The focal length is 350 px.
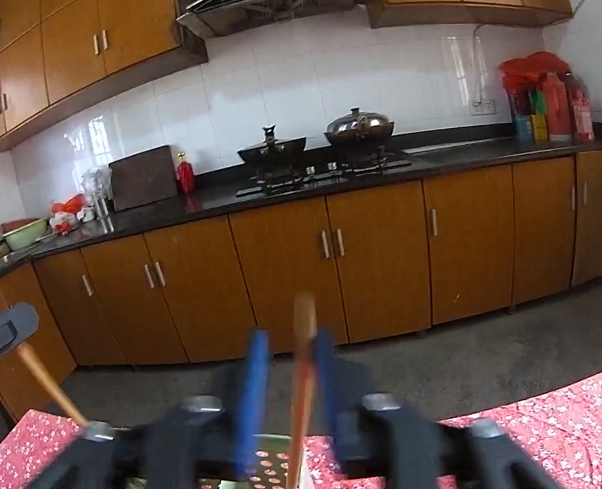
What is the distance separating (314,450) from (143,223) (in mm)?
1284

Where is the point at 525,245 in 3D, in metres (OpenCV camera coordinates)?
(1.007, 0.003, 1.331)

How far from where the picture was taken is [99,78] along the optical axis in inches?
53.12

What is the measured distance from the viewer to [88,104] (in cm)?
167.4

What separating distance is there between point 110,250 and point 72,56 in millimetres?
1048

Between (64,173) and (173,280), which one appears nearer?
(173,280)

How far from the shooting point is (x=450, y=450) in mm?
71

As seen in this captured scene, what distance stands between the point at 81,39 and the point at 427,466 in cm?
198.1

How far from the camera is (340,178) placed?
1.330m

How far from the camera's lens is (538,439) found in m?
0.288

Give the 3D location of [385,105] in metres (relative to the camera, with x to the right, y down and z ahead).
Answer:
(0.455, -0.740, 1.716)

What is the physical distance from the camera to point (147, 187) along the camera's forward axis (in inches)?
71.50

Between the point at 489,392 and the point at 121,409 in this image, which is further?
the point at 121,409

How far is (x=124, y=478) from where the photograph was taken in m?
0.065

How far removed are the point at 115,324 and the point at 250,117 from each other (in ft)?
4.196

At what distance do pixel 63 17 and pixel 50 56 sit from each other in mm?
230

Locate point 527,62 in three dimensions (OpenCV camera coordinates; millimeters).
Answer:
(1271, -1019, 1449)

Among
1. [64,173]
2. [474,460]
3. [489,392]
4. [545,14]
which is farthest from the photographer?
[64,173]

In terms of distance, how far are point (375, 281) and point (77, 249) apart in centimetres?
136.2

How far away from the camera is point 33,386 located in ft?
4.126

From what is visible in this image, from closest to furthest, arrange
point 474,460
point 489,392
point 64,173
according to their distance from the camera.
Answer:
1. point 474,460
2. point 489,392
3. point 64,173

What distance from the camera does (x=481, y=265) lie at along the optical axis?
136.8cm

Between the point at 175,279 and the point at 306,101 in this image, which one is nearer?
the point at 175,279
